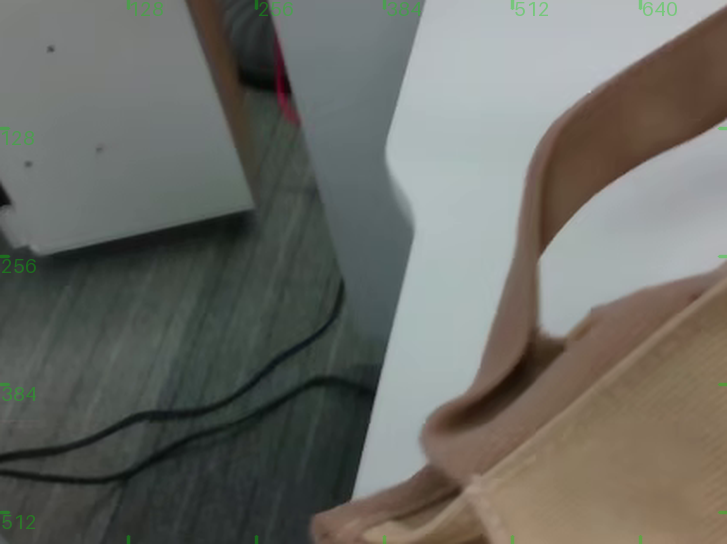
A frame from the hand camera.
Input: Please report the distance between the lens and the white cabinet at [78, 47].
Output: 1.31 metres
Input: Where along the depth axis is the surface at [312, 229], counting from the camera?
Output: 1.58 metres
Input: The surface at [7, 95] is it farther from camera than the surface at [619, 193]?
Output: Yes
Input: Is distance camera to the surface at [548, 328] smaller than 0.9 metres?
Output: Yes
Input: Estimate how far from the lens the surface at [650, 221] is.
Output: 0.45 metres
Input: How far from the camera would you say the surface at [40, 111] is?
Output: 1.38 metres
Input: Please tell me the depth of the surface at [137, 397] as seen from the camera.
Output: 1.43 metres
